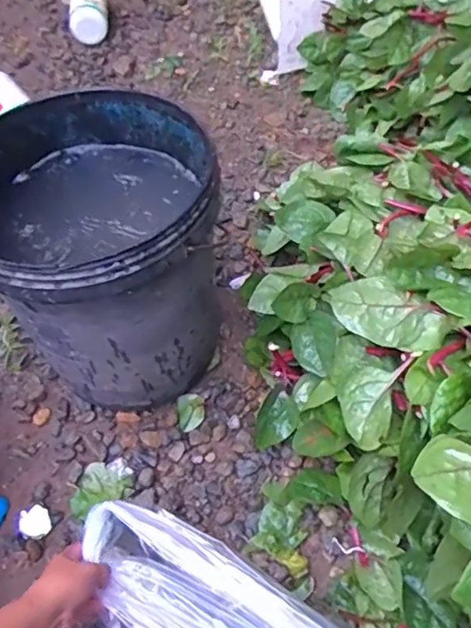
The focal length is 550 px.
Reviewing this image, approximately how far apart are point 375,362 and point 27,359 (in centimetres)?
56.4

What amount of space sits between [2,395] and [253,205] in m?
0.57

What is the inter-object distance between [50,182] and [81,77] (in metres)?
0.73

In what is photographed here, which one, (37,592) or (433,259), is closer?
(37,592)

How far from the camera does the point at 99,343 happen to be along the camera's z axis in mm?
667

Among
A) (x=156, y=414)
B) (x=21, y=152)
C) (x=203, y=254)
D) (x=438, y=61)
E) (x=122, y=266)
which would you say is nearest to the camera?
(x=122, y=266)

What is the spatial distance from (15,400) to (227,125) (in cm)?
72.8

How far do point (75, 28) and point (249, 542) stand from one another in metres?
1.24

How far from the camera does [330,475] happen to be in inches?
30.06

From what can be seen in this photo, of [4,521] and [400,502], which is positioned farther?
[4,521]

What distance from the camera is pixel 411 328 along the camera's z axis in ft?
2.23

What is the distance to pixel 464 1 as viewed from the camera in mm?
1071

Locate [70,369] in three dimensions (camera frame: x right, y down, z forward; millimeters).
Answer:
(-220, 73, 739)

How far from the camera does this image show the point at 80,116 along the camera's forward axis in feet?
2.37

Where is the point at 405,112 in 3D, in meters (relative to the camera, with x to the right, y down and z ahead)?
(0.328, -0.387, 1.064)

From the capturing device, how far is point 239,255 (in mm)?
1021

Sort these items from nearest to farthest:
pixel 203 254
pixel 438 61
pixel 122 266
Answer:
pixel 122 266
pixel 203 254
pixel 438 61

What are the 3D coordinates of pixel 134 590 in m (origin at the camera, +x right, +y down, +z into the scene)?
(-0.117, 0.319, 0.641)

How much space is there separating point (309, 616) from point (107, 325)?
405mm

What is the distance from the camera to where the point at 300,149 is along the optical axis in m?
1.16

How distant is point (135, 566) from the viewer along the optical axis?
651mm

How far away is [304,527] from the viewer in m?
0.74

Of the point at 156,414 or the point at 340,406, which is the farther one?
the point at 156,414
